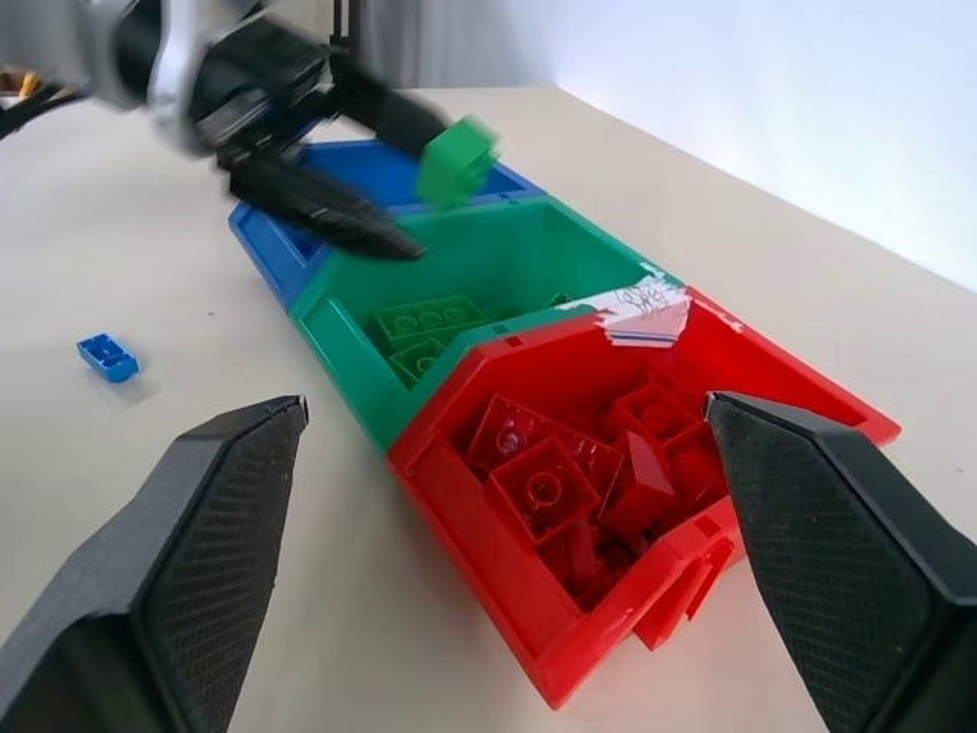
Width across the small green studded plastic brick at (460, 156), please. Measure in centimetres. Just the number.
4.3
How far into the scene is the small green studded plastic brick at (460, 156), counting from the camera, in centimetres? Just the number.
27.0
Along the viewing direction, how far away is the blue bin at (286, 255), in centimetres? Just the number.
35.4
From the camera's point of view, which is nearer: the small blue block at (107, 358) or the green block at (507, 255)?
small blue block
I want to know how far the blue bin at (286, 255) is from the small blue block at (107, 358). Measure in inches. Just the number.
4.2
